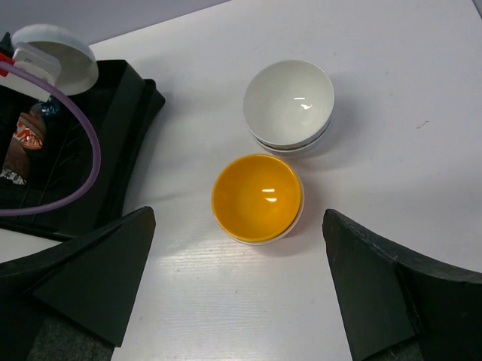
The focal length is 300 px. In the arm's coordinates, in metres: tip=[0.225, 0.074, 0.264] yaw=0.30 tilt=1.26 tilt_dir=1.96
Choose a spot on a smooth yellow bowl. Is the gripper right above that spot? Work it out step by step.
Smooth yellow bowl: pixel (257, 191)
Going straight down, the gripper lands at: (302, 263)
Offset right in the picture ~ -0.050 m
Offset up in the picture ~ 0.092 m
Picture right, in the arm's axes = (cos(yaw), sin(yaw)) = (cos(0.30), sin(0.30)) = (0.955, 0.296)
Picture up, in the arm's axes = (-sin(yaw), cos(yaw)) = (-0.296, 0.955)
Move = offset right * picture right + offset up * picture up = -0.050 * (0.955, 0.296) + 0.092 * (-0.296, 0.955) = (-0.075, 0.073) m
New position = tip + move = (0.225, 0.074) + (-0.075, 0.073) = (0.150, 0.147) m
Length of the move = sqrt((-0.075)**2 + 0.073**2) = 0.105 m
Lined up (within 0.02 m)? 0.105 >= 0.02, so no
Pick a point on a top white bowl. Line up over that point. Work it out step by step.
Top white bowl: pixel (288, 104)
Going straight down, the gripper lands at: (302, 263)
Offset right in the picture ~ 0.003 m
Offset up in the picture ~ 0.197 m
Picture right, in the arm's axes = (cos(yaw), sin(yaw)) = (cos(0.30), sin(0.30)) = (0.955, 0.296)
Picture up, in the arm's axes = (-sin(yaw), cos(yaw)) = (-0.296, 0.955)
Move = offset right * picture right + offset up * picture up = 0.003 * (0.955, 0.296) + 0.197 * (-0.296, 0.955) = (-0.055, 0.189) m
New position = tip + move = (0.225, 0.074) + (-0.055, 0.189) = (0.170, 0.263) m
Length of the move = sqrt((-0.055)**2 + 0.189**2) = 0.197 m
Lined up before moving (within 0.02 m)? 0.197 >= 0.02, so no
